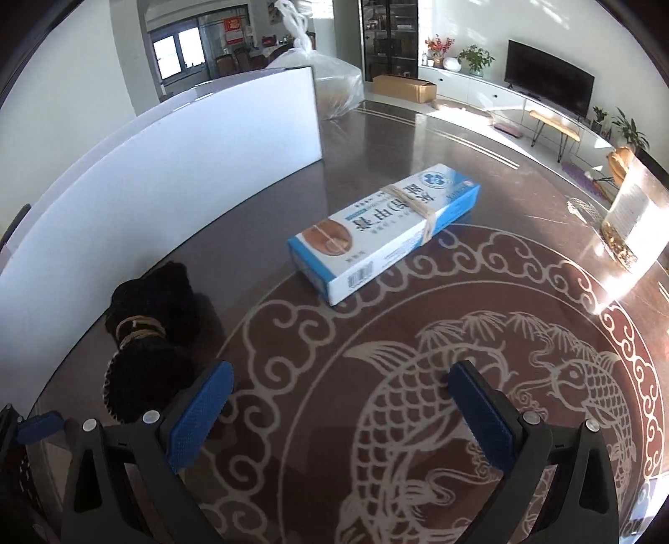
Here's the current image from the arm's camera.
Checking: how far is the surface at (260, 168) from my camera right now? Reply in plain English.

The distance from the camera to the surface at (260, 168) is 0.195 m.

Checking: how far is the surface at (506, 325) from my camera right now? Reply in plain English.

The distance from the camera to the surface at (506, 325) is 0.127 m.

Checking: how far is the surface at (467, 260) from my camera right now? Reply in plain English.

The distance from the camera to the surface at (467, 260) is 0.156 m.

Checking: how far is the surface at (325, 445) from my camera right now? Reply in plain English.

The distance from the camera to the surface at (325, 445) is 0.101 m.

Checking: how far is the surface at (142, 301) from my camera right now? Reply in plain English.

The distance from the camera to the surface at (142, 301) is 0.116 m.

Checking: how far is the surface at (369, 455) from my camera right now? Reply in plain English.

The distance from the camera to the surface at (369, 455) is 0.097 m.

